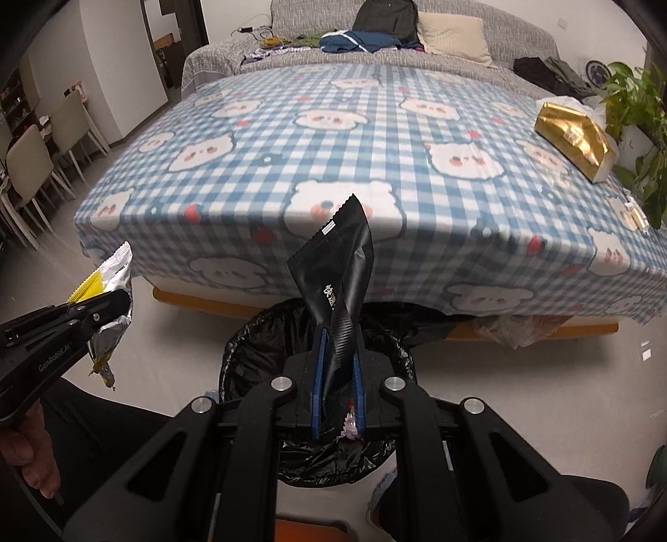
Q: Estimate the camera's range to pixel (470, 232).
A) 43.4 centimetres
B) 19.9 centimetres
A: B) 19.9 centimetres
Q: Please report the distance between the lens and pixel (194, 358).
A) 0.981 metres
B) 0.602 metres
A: B) 0.602 metres
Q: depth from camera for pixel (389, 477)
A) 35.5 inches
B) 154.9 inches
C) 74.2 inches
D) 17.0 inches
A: D) 17.0 inches
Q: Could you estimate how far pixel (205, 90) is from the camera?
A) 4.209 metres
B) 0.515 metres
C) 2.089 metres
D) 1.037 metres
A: B) 0.515 metres
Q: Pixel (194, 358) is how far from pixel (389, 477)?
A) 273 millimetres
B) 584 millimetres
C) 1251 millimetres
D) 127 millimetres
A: B) 584 millimetres
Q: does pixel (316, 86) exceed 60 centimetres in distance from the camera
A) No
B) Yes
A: A) No
